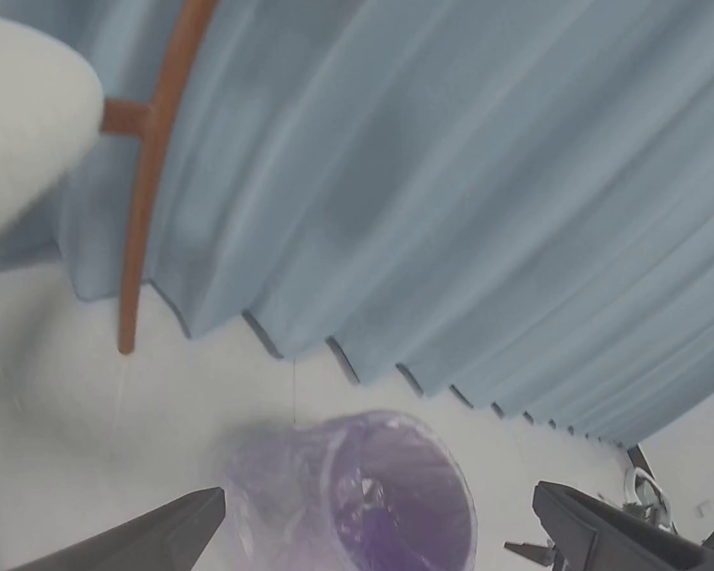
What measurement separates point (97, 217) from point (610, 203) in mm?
854

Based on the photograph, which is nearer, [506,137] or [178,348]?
[506,137]

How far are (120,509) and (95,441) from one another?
0.101m

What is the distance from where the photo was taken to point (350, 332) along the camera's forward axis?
2.410 feet

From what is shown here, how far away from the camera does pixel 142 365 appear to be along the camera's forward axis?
1.593 feet

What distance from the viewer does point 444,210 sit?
541 mm

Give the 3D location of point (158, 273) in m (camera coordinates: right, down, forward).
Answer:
(-0.365, -0.030, 0.567)

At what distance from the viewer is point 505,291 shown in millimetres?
683

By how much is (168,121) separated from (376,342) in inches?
21.40

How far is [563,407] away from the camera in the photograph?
1025 mm

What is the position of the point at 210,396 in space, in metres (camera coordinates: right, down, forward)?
(-0.252, 0.184, 0.522)

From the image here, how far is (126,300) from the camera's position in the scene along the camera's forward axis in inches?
15.81

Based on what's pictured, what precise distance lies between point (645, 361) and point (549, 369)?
1.398 feet

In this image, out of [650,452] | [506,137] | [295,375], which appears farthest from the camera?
[650,452]

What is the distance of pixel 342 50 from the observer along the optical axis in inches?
12.00

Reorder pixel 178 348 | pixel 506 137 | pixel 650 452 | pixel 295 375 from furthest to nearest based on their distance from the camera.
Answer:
1. pixel 650 452
2. pixel 295 375
3. pixel 178 348
4. pixel 506 137

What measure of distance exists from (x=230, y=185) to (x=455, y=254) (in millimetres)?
370

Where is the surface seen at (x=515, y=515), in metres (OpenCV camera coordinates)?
(0.426, 0.606, 0.700)

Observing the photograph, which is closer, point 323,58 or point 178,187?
point 323,58

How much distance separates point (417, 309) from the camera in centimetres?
61.3

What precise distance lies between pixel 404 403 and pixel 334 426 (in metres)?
0.500

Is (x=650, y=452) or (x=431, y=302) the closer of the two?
(x=431, y=302)

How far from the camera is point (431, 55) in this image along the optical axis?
1.205 ft
